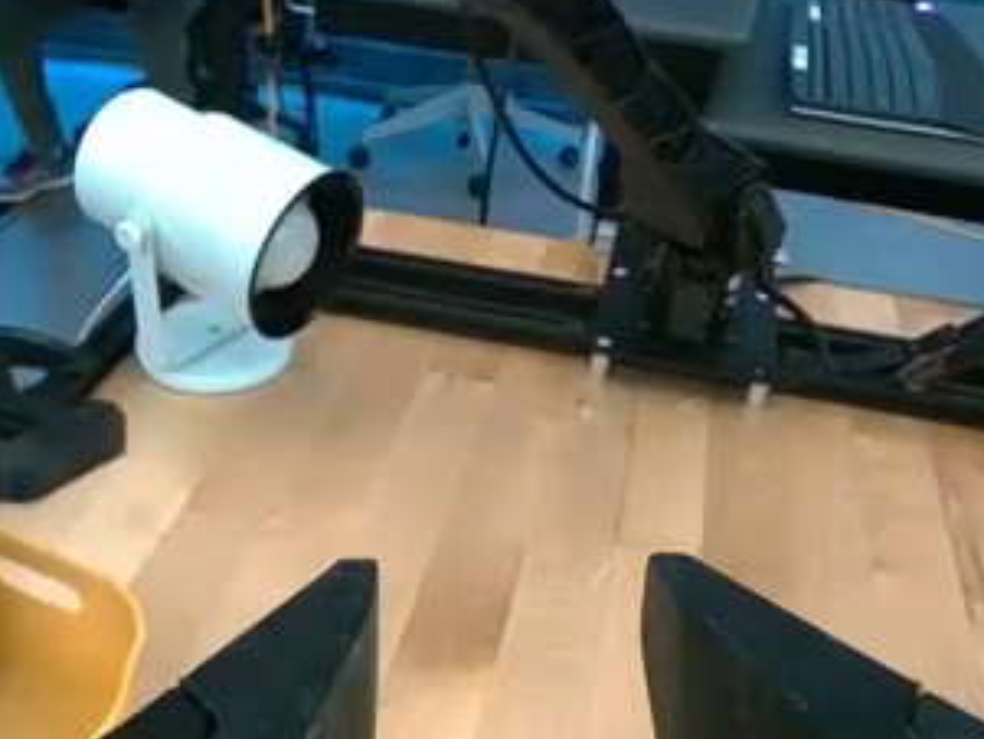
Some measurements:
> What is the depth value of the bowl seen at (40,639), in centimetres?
46.9 centimetres
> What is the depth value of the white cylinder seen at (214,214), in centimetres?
61.6 centimetres
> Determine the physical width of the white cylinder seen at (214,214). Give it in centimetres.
16.7 centimetres
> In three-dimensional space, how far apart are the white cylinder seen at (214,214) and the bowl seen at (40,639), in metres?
0.267 metres
